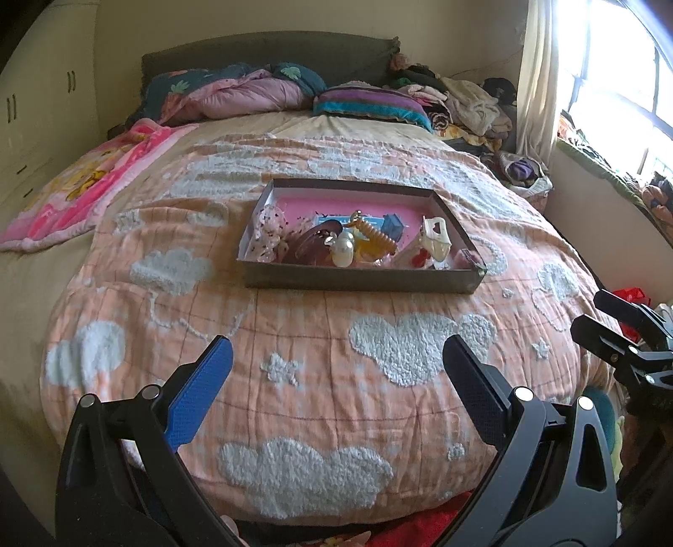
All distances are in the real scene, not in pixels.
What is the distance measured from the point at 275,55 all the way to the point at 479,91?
1589mm

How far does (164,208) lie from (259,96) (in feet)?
3.420

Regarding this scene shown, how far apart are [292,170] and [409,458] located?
55.8 cm

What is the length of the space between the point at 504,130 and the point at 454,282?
6.142 feet

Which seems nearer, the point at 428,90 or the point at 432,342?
the point at 432,342

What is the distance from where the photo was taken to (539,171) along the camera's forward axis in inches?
48.27

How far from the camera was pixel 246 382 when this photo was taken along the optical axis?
211mm

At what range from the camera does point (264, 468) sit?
0.164 m

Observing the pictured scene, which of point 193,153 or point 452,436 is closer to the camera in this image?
point 452,436

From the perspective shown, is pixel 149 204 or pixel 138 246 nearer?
pixel 138 246

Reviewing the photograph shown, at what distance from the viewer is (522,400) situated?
5.8 cm

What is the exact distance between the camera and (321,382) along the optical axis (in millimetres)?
220

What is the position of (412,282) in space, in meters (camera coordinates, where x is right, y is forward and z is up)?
(0.089, 0.291, -0.017)

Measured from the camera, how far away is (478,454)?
181mm

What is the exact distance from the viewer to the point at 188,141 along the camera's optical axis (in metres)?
0.788

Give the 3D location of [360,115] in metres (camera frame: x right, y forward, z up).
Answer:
(0.121, 1.118, 0.754)

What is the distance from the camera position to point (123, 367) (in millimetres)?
194
